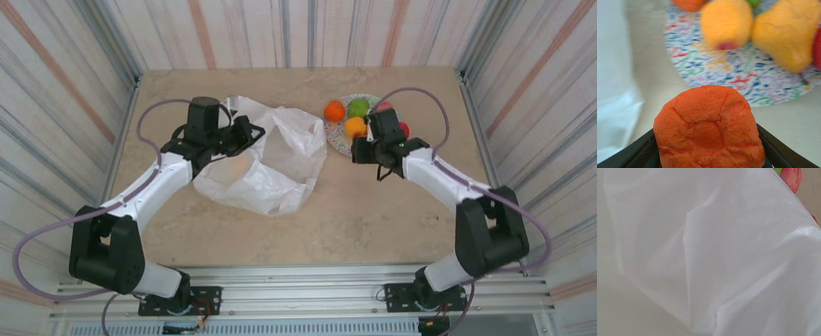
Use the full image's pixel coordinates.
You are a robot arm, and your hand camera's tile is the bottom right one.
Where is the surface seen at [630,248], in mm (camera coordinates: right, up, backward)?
(-73, 3, -286)

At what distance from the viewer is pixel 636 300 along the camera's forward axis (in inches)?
11.65

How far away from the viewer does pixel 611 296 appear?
279 millimetres

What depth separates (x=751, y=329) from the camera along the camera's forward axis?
0.09m

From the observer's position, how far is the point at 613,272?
0.28 metres

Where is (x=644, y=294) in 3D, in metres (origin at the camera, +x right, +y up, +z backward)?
(-0.063, -0.041, -0.301)

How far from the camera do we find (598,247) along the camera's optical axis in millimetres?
274

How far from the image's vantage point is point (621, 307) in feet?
0.94

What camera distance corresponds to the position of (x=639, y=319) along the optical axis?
298 mm

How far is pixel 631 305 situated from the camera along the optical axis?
11.52 inches

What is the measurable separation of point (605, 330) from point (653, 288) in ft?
0.19

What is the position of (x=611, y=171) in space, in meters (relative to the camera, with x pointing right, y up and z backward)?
(-0.091, 0.075, -0.283)

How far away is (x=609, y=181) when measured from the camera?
280 mm
